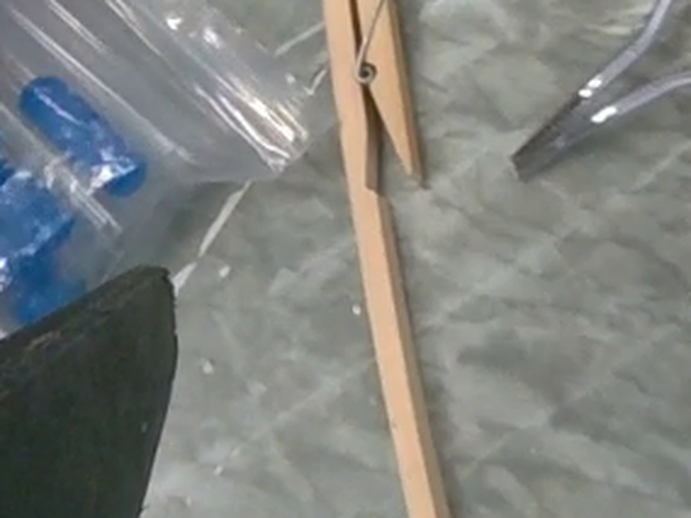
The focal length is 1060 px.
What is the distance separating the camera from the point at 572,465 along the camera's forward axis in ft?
0.854

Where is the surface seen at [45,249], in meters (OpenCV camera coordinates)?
(-0.070, -0.003, 0.259)

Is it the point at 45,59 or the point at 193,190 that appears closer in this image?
the point at 45,59

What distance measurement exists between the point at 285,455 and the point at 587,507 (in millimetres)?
76

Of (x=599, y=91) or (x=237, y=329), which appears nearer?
(x=599, y=91)

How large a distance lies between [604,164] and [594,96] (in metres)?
0.018

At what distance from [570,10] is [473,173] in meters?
0.050

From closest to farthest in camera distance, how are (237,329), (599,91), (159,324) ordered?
(159,324) → (599,91) → (237,329)

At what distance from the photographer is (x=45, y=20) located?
26.8 centimetres

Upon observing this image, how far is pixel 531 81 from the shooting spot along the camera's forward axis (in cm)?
26.9

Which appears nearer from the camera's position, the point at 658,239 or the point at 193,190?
the point at 658,239

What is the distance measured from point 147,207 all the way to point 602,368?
0.389 feet

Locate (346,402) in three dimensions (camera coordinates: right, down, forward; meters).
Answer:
(0.001, 0.036, 0.273)

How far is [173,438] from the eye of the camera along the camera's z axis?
0.282m

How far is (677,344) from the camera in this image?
0.257 metres

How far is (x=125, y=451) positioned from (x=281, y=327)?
0.475 ft

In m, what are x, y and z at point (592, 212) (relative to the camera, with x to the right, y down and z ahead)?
(0.063, -0.012, 0.263)

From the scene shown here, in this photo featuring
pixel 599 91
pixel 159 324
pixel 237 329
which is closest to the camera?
pixel 159 324

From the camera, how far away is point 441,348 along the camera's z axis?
0.269 meters

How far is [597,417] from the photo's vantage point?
0.260m

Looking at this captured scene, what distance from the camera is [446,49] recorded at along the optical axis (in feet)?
0.898

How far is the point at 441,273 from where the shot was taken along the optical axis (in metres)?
0.270

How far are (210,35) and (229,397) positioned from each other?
0.302 ft
